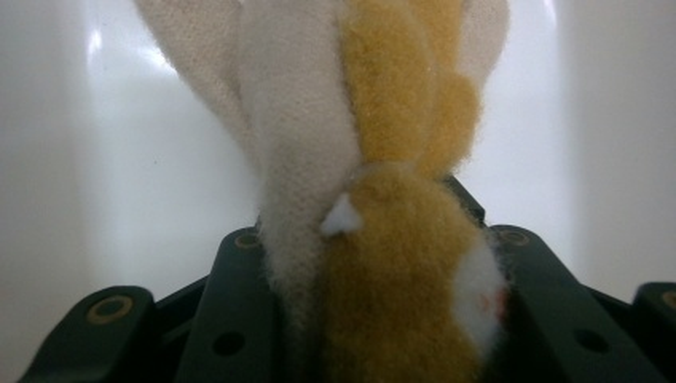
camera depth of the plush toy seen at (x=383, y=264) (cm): 6.2
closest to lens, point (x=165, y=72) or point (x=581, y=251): point (x=165, y=72)
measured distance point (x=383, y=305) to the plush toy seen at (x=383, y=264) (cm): 0.7
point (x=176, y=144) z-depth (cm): 12.4
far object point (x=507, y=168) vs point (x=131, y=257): point (x=507, y=168)
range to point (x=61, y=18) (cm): 11.7
